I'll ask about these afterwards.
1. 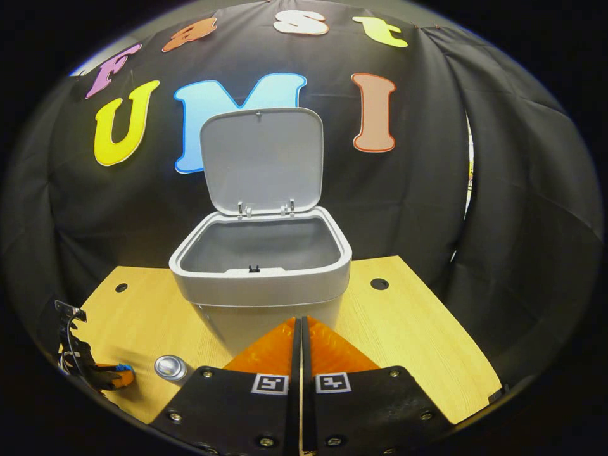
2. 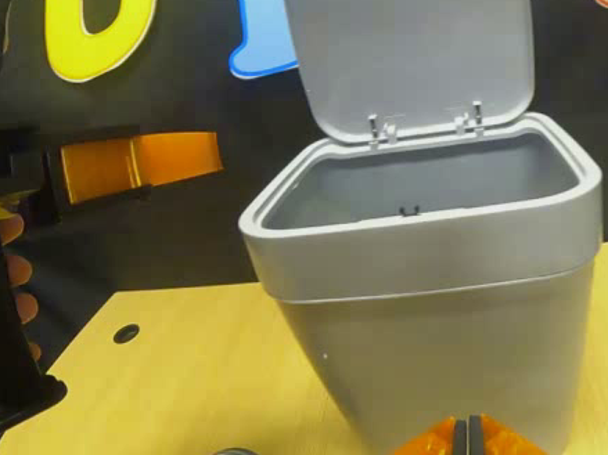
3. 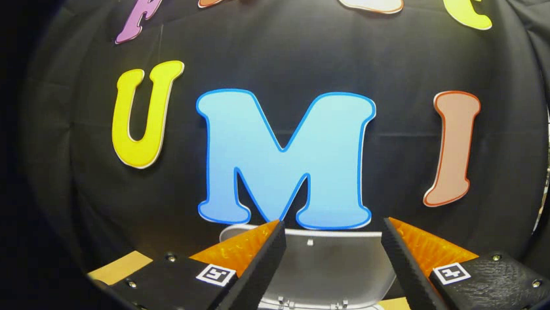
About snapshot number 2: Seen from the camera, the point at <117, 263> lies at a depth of 0.814 m.
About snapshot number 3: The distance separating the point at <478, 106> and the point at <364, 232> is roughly 0.410 m.
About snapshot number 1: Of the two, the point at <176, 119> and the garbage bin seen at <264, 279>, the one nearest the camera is the garbage bin seen at <264, 279>.
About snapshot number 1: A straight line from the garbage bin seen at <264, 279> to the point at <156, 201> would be 0.507 m long.
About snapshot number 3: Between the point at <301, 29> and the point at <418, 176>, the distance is 0.427 m.
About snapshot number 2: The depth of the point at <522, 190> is 0.340 m.
